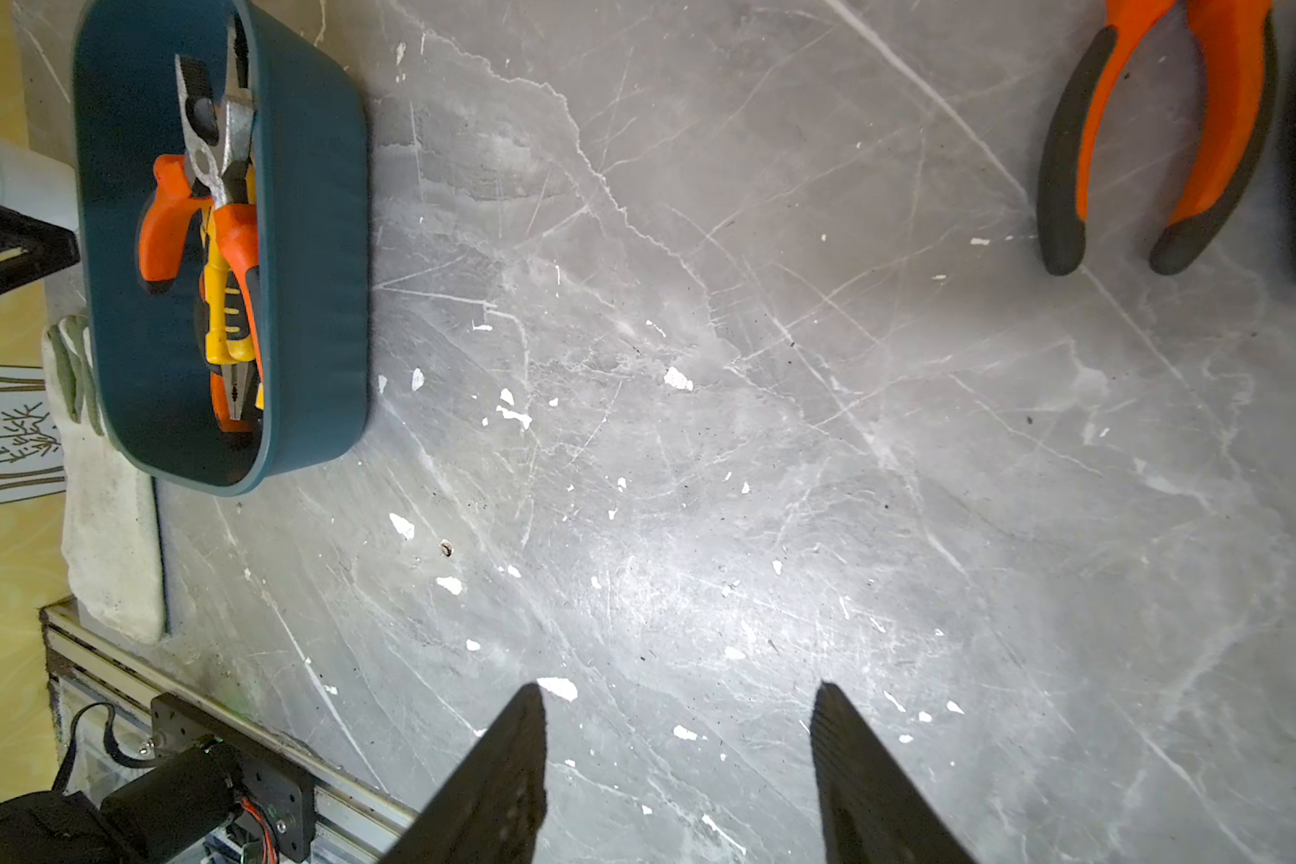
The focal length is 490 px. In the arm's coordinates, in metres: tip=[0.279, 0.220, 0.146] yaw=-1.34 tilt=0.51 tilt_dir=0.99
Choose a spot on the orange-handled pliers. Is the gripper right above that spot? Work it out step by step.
Orange-handled pliers: pixel (1232, 91)
Going straight down, the gripper lands at: (781, 523)
Error right in the picture ≈ 0.135 m
Error up in the picture ≈ 0.144 m
Picture right, in the arm's axes = (cos(yaw), sin(yaw)) = (cos(-1.34), sin(-1.34)) = (0.229, -0.973)
Picture up, in the arm's axes = (-sin(yaw), cos(yaw)) = (0.973, 0.229)
Move = error right · picture right + error up · picture up = 0.135 · (0.229, -0.973) + 0.144 · (0.973, 0.229) = (0.171, -0.098) m
New position = tip + move = (0.279, 0.220) + (0.171, -0.098) = (0.450, 0.122) m
Distance to move = √(0.171² + (-0.098)²) = 0.197 m
Lined up (within 0.02 m)? 0.197 ≥ 0.02, so no
